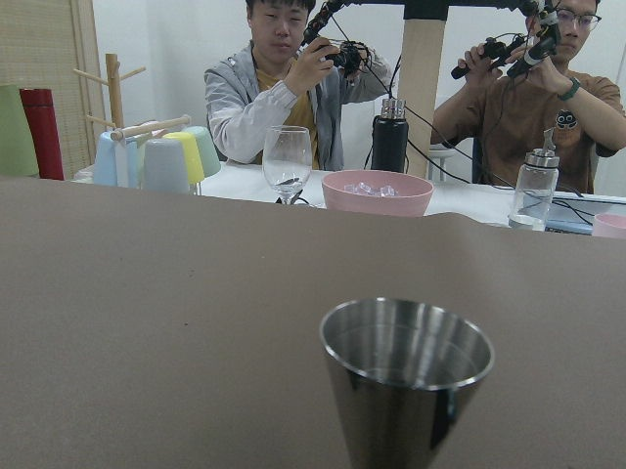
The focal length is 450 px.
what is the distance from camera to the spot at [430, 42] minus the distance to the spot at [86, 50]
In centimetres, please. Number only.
-72.4
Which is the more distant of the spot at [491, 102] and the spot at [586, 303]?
spot at [491, 102]
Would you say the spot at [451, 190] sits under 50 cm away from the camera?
no
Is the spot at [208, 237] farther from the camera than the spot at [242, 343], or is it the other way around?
spot at [208, 237]
